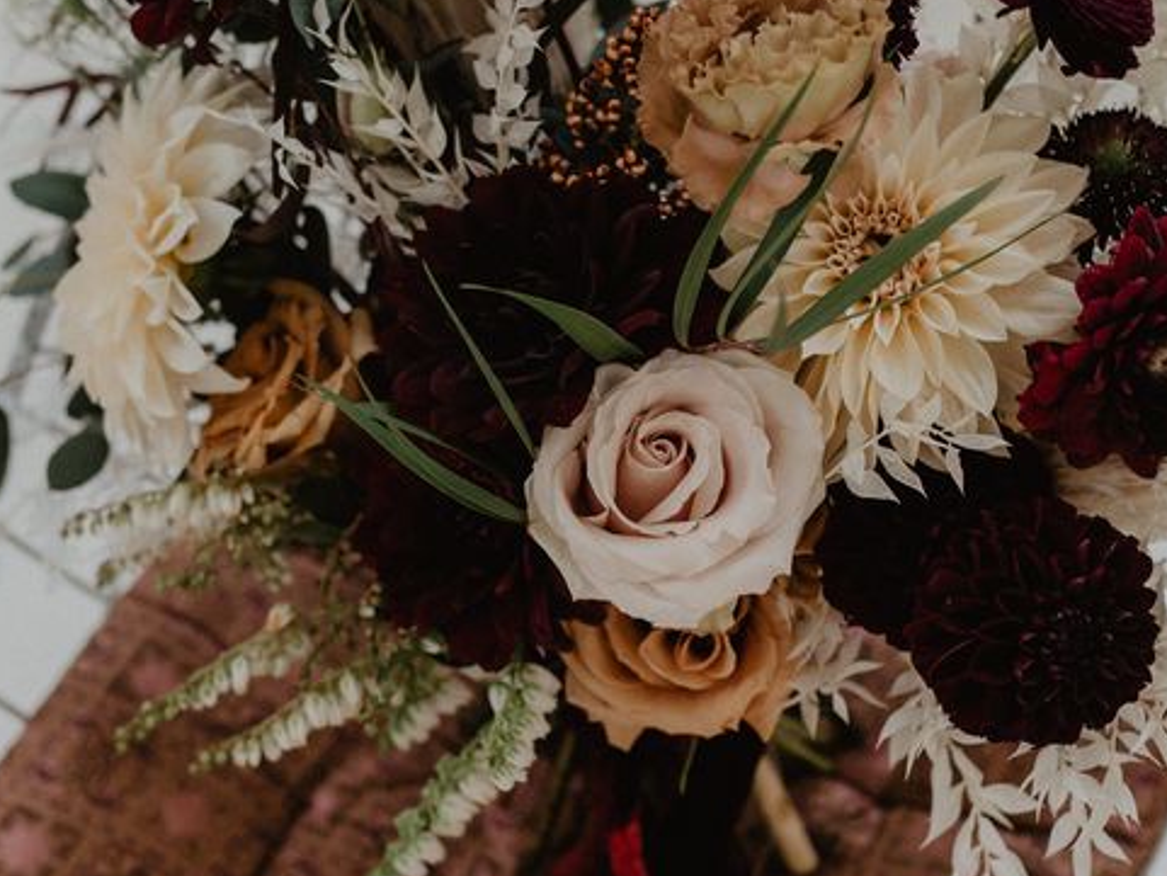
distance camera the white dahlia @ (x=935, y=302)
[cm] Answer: 77.7
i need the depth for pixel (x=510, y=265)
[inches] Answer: 31.4
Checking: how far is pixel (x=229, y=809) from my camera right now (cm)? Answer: 107.1
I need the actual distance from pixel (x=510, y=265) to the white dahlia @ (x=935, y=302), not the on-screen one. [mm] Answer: 102
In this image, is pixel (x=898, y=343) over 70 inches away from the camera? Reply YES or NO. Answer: NO
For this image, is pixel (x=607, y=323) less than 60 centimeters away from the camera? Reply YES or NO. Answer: NO
